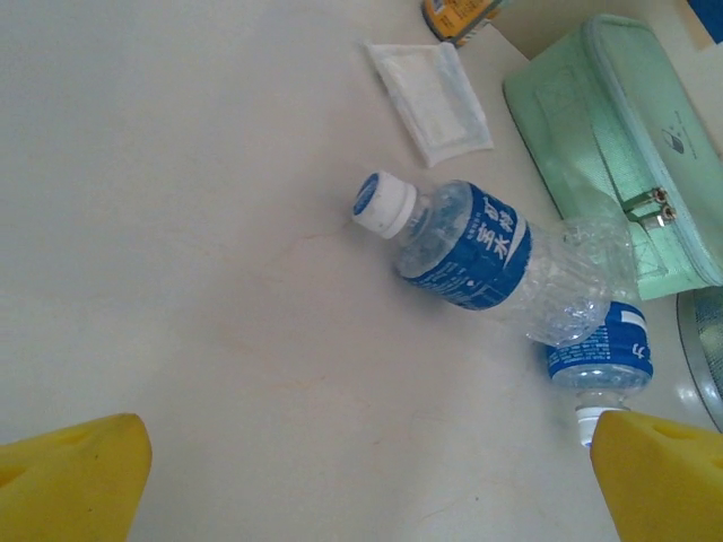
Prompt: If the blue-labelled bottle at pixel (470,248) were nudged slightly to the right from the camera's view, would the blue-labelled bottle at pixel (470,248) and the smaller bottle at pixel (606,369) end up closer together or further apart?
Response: closer together

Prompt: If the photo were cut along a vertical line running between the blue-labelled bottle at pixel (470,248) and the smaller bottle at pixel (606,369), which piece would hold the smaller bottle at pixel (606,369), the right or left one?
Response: right

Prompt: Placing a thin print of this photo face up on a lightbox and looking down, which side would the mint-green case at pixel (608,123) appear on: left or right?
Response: right

